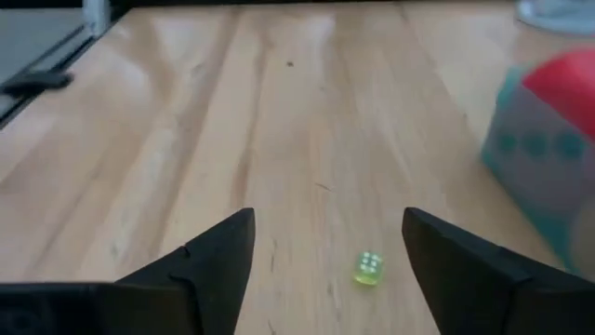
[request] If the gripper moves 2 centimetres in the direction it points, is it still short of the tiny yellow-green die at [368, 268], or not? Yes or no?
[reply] yes
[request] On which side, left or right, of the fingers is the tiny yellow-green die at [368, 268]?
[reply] right
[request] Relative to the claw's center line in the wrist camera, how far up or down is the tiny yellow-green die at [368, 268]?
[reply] down by 5.6 centimetres
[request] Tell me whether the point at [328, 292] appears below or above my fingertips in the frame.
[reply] below
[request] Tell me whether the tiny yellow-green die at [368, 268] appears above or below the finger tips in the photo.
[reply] below
